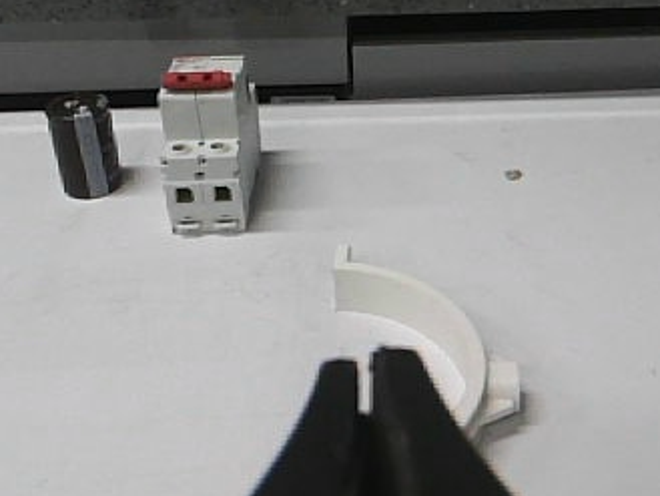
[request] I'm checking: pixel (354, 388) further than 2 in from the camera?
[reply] Yes.
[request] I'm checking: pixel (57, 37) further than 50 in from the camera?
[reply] No.
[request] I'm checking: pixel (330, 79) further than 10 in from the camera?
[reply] Yes.
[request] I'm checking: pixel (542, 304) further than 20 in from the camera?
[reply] No.
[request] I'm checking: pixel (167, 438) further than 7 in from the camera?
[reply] Yes.
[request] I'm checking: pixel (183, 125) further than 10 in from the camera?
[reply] Yes.
